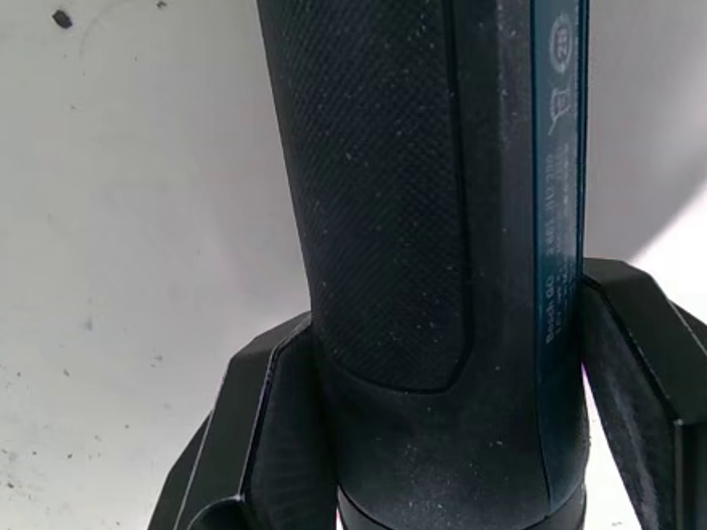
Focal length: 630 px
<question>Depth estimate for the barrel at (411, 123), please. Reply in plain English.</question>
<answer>The camera is separated from the barrel at (411, 123) by 0.063 meters.</answer>
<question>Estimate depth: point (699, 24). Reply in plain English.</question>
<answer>Point (699, 24) has a depth from the camera of 0.084 meters.</answer>
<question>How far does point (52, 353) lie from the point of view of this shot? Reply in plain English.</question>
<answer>Point (52, 353) is at a depth of 0.117 meters.</answer>
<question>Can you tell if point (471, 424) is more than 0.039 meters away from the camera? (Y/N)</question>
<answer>Y</answer>
